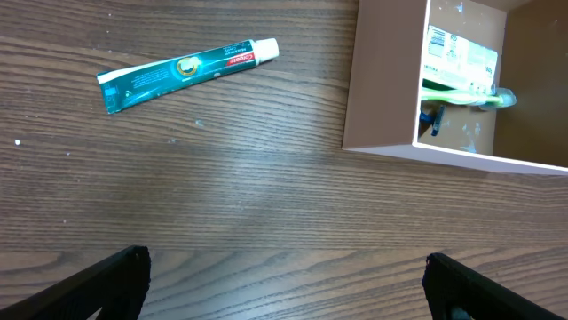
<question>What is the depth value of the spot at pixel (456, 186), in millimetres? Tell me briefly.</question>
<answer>The spot at pixel (456, 186) sits about 314 millimeters away.</answer>
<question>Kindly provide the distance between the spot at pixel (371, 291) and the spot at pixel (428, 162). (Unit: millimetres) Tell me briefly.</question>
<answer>My estimate is 146 millimeters.</answer>
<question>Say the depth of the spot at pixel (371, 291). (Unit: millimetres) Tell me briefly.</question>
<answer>Looks like 289 millimeters.</answer>
